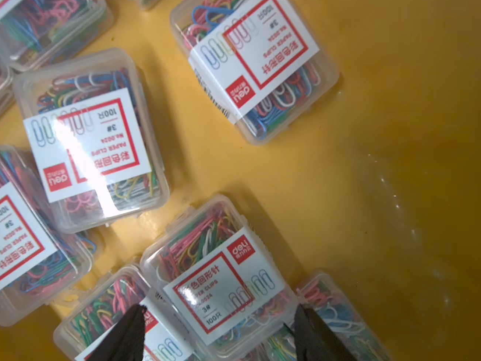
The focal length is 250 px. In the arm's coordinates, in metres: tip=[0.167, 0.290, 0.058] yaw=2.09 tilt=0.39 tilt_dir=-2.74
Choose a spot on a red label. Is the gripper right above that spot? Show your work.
Red label: pixel (240, 247)
Where the gripper would land: (214, 286)
Gap right in the image: about 0.013 m
Gap up in the image: about 0.018 m
Image right, in the arm's axes = (cos(yaw), sin(yaw)) = (cos(2.09), sin(2.09)) = (-0.496, 0.868)
Image up, in the arm's axes = (-sin(yaw), cos(yaw)) = (-0.868, -0.496)
Move = gap right * image right + gap up * image up = 0.013 * (-0.496, 0.868) + 0.018 * (-0.868, -0.496) = (-0.022, 0.002) m
Target = tip + move = (0.167, 0.290) + (-0.022, 0.002) = (0.145, 0.292) m
Distance to move = sqrt((-0.022)^2 + 0.002^2) = 0.022 m
Lined up (within 0.02 m)? 0.022 >= 0.02, so no
